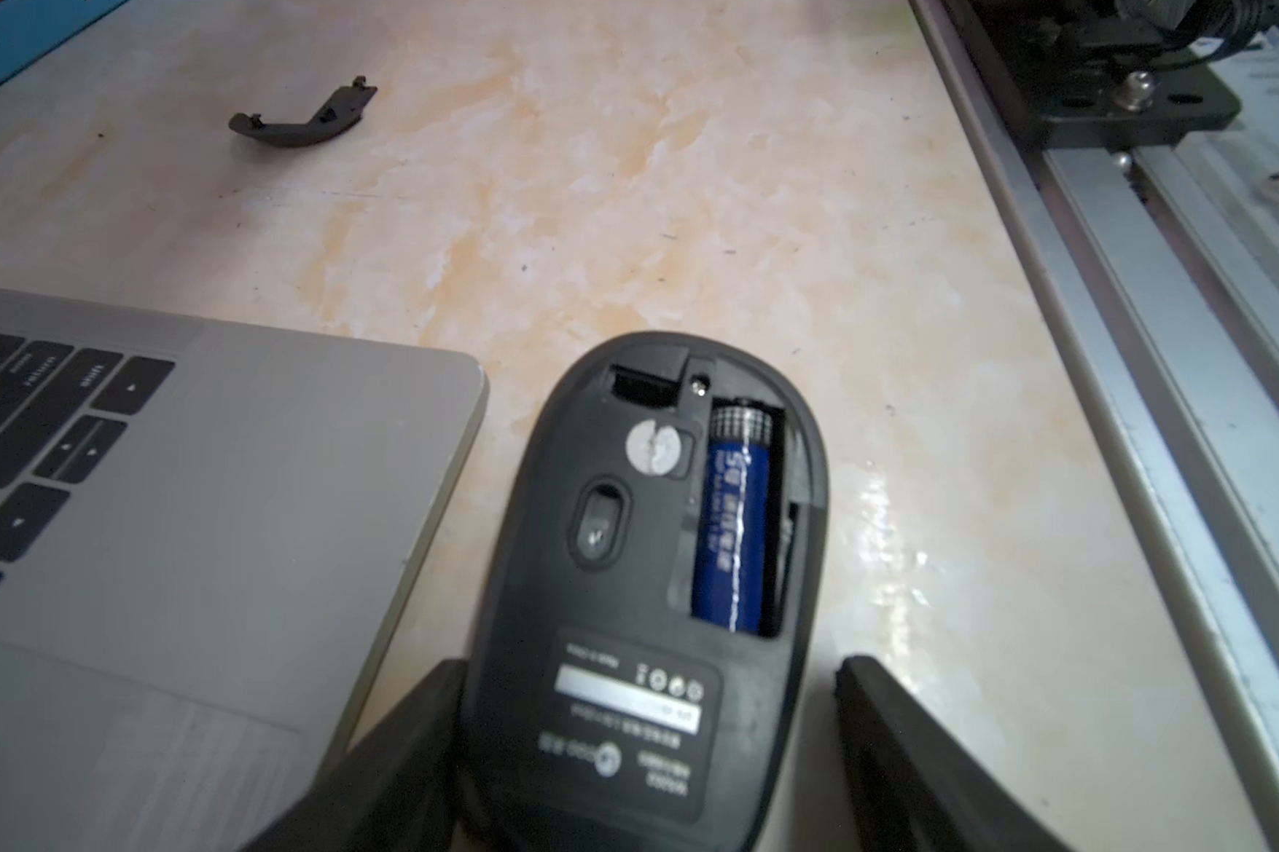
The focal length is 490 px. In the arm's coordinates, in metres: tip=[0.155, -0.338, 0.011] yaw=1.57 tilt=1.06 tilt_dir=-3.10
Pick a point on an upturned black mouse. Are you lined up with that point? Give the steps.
Upturned black mouse: pixel (647, 507)
Spot straight below the gripper: (650, 686)
Offset right in the picture ≈ 0.002 m
Offset up in the picture ≈ 0.026 m
Picture right, in the arm's axes = (cos(yaw), sin(yaw)) = (cos(1.57), sin(1.57)) = (0.001, 1.000)
Picture up, in the arm's axes = (-sin(yaw), cos(yaw)) = (-1.000, 0.001)
Move = offset right * picture right + offset up * picture up = 0.002 * (0.001, 1.000) + 0.026 * (-1.000, 0.001) = (-0.026, 0.002) m
Goal = tip + move = (0.155, -0.338) + (-0.026, 0.002) = (0.129, -0.336) m
Length of the move = sqrt((-0.026)^2 + 0.002^2) = 0.026 m
Lined up (within 0.02 m)? 0.026 >= 0.02, so no
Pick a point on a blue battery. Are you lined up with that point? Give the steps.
Blue battery: pixel (732, 537)
Spot straight below the gripper: (650, 686)
Offset right in the picture ≈ 0.017 m
Offset up in the picture ≈ 0.021 m
Picture right, in the arm's axes = (cos(yaw), sin(yaw)) = (cos(1.57), sin(1.57)) = (0.001, 1.000)
Picture up, in the arm's axes = (-sin(yaw), cos(yaw)) = (-1.000, 0.001)
Move = offset right * picture right + offset up * picture up = 0.017 * (0.001, 1.000) + 0.021 * (-1.000, 0.001) = (-0.021, 0.017) m
Goal = tip + move = (0.155, -0.338) + (-0.021, 0.017) = (0.134, -0.321) m
Length of the move = sqrt((-0.021)^2 + 0.017^2) = 0.027 m
Lined up (within 0.02 m)? 0.027 >= 0.02, so no
